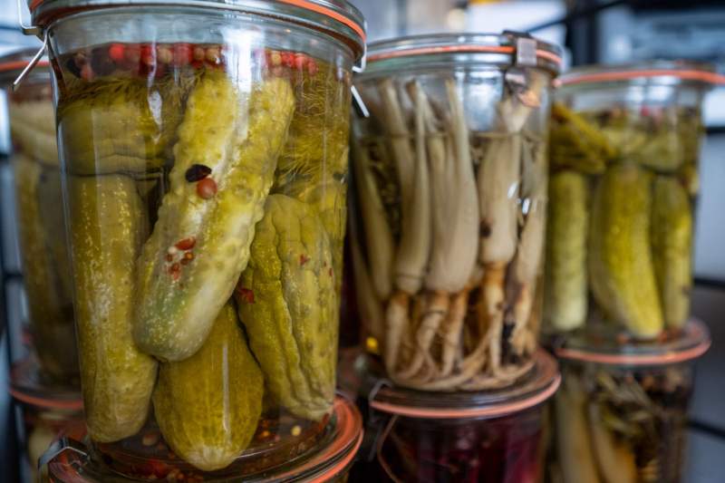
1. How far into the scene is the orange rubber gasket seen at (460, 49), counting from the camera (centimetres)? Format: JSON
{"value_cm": 47.8}
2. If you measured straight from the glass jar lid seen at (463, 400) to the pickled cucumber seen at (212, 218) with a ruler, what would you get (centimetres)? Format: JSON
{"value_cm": 18.6}
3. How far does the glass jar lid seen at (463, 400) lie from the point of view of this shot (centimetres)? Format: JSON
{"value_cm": 49.9}
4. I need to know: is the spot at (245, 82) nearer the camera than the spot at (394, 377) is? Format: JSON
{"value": true}
